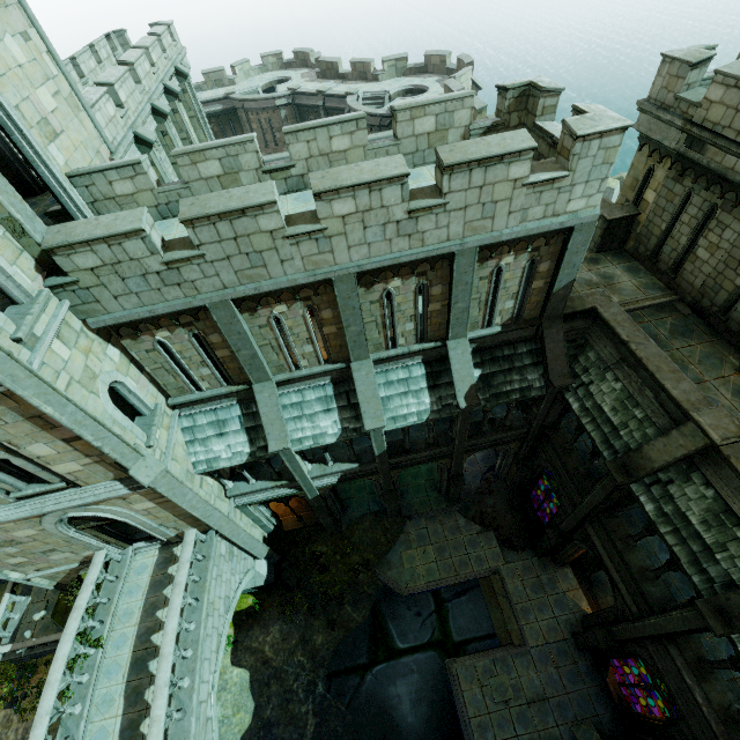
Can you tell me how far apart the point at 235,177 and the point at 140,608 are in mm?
14006

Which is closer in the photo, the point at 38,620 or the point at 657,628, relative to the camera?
the point at 657,628

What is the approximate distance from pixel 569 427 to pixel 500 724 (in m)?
11.9

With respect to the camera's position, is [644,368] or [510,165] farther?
[644,368]

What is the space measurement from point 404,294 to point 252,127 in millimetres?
36124

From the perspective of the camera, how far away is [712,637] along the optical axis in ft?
36.1

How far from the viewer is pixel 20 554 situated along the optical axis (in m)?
12.3

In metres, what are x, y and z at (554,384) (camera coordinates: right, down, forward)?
(6.10, 0.48, 12.24)

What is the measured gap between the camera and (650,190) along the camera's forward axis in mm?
13180

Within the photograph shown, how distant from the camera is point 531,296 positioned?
11.5 metres

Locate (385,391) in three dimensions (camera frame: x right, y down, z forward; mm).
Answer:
(537, 736, 12727)

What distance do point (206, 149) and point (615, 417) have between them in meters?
14.1

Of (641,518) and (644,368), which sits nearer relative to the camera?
(644,368)

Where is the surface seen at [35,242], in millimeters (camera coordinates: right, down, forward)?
(-6972, -2661, 7707)

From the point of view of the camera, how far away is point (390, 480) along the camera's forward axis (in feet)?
53.4

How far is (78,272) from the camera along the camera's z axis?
8016 mm

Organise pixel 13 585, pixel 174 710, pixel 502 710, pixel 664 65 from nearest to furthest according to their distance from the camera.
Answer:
pixel 174 710 < pixel 664 65 < pixel 502 710 < pixel 13 585

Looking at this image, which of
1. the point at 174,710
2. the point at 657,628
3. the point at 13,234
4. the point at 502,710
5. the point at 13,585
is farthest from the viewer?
the point at 13,585

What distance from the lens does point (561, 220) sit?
30.6 ft

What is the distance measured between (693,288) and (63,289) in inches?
714

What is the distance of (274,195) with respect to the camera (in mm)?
7637

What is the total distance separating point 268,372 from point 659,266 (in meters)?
14.4

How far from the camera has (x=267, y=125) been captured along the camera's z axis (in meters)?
35.8
